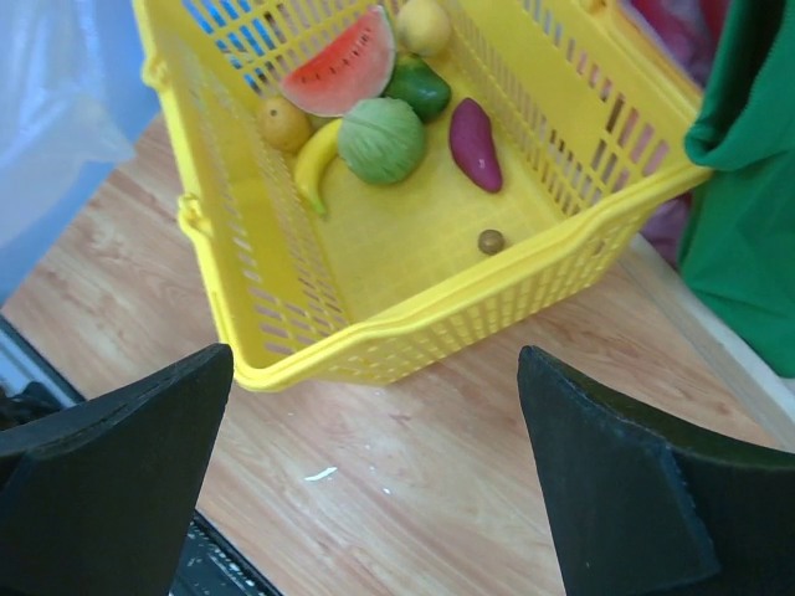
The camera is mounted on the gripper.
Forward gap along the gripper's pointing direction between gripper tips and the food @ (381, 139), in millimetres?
381
